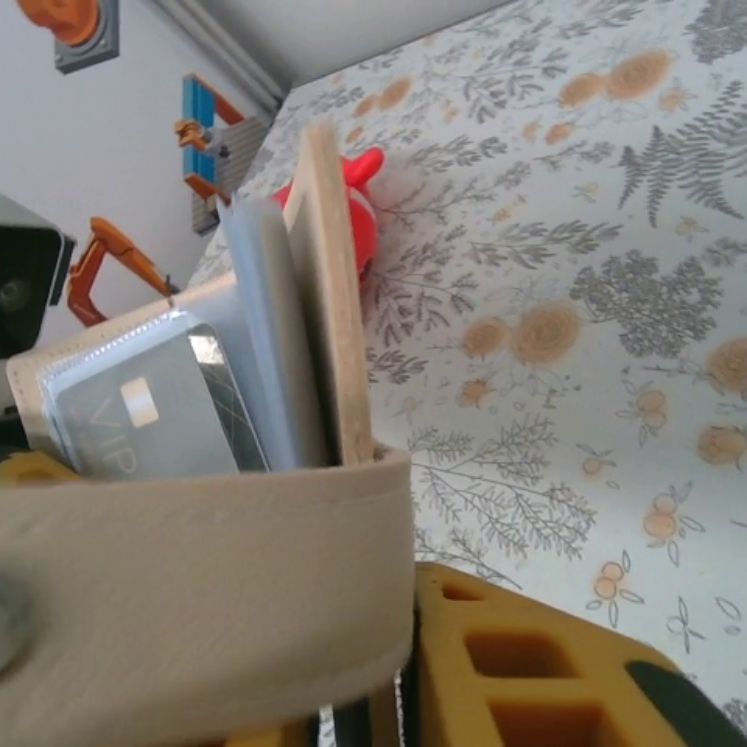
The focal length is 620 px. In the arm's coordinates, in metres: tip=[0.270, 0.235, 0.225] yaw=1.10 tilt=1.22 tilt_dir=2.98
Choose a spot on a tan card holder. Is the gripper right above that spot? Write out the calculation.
Tan card holder: at (209, 607)
Spot straight below the gripper: (732, 729)
Error right in the image ≈ 0.014 m (as if seen from straight overhead; perspective puts the point's pixel left of the landing spot)
Error up in the image ≈ -0.013 m (as if seen from straight overhead; perspective puts the point's pixel above the landing spot)
Image right, in the arm's axes = (cos(yaw), sin(yaw)) = (cos(1.10), sin(1.10)) = (0.454, 0.891)
Image up, in the arm's axes = (-sin(yaw), cos(yaw)) = (-0.891, 0.454)
Move = error right × image right + error up × image up = 0.014 × (0.454, 0.891) + (-0.013) × (-0.891, 0.454) = (0.018, 0.007) m
New position = tip + move = (0.270, 0.235) + (0.018, 0.007) = (0.288, 0.242) m
Distance to move = √(0.018² + 0.007²) = 0.019 m
Lined up (within 0.02 m)? 0.019 < 0.02, so yes
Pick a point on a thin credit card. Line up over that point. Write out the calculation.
Thin credit card: at (140, 420)
Spot straight below the gripper: (732, 729)
Error right in the image ≈ -0.059 m
Error up in the image ≈ 0.051 m
Image right, in the arm's axes = (cos(yaw), sin(yaw)) = (cos(1.10), sin(1.10)) = (0.454, 0.891)
Image up, in the arm's axes = (-sin(yaw), cos(yaw)) = (-0.891, 0.454)
Move = error right × image right + error up × image up = -0.059 × (0.454, 0.891) + 0.051 × (-0.891, 0.454) = (-0.072, -0.029) m
New position = tip + move = (0.270, 0.235) + (-0.072, -0.029) = (0.198, 0.206) m
Distance to move = √((-0.072)² + (-0.029)²) = 0.078 m
Lined up already (within 0.02 m)? 0.078 ≥ 0.02, so no
